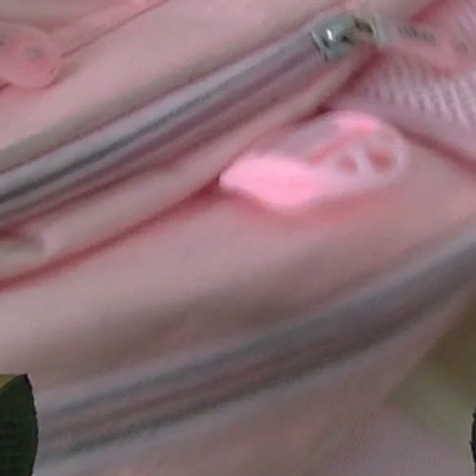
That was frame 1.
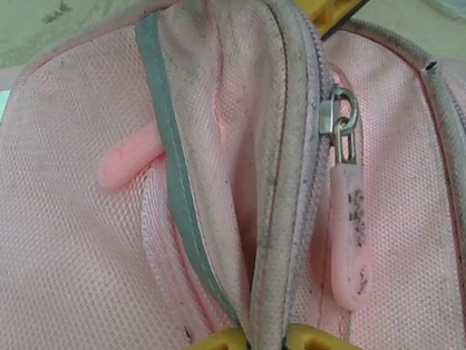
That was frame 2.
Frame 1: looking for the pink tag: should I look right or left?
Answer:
right
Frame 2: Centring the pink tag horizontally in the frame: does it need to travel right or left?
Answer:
left
